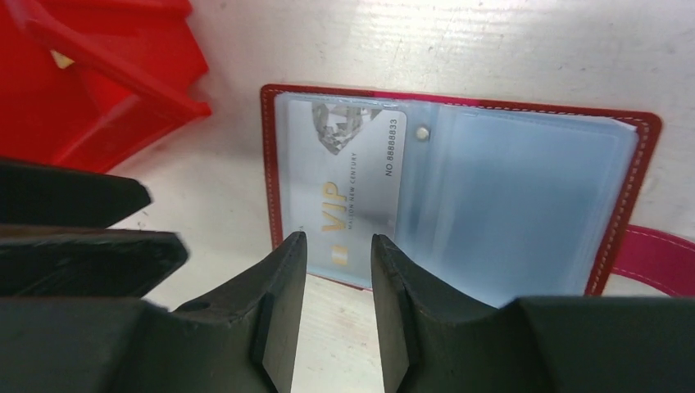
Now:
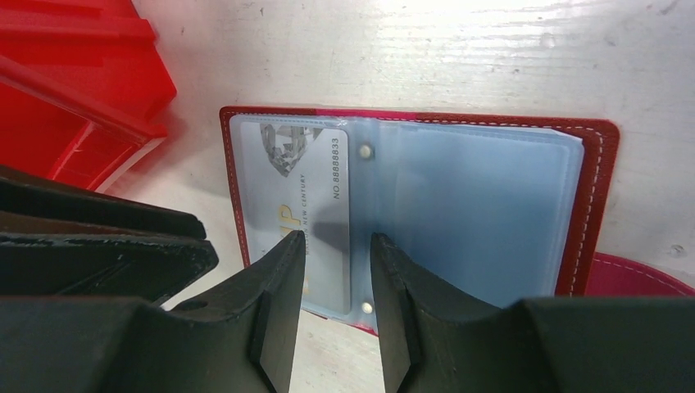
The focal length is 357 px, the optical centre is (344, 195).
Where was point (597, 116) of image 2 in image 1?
[647, 110]
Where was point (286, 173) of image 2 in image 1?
[336, 151]
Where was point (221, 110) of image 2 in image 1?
[263, 87]
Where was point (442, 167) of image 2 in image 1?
[508, 152]
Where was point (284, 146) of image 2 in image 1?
[337, 125]
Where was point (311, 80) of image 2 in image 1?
[372, 65]
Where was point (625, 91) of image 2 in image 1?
[677, 92]
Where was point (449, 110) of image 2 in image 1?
[512, 99]
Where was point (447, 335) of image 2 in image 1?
on the gripper
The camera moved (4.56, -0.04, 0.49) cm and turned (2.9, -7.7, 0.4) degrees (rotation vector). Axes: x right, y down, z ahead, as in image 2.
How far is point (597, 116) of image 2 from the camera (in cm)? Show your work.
Match in image 1: (647, 110)
Lens distortion: small
With the camera's turn undone = (647, 110) rotated by (-2.9, 7.7, -0.4) degrees = (736, 116)
Parallax in x = 736 - 597 = 139 px
Pixels from centre = 736 - 344 = 392 px
Depth = (focal length * move right - pixels from centre * move ahead) / parallax = (357 * 4.56 - 392 * 0.49) / 139 = (1627.92 - 192.08) / 139 = 1435.84 / 139 = 10.3 cm
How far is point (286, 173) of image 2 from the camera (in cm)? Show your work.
Match in image 1: (336, 151)
Lens distortion: small
With the camera's turn undone = (336, 151) rotated by (-2.9, 7.7, -0.4) degrees = (384, 169)
Parallax in x = 384 - 286 = 98 px
Pixels from centre = 384 - 344 = 40 px
Depth = (focal length * move right - pixels from centre * move ahead) / parallax = (357 * 4.56 - 40 * 0.49) / 98 = (1627.92 - 19.6) / 98 = 1608.32 / 98 = 16.4 cm
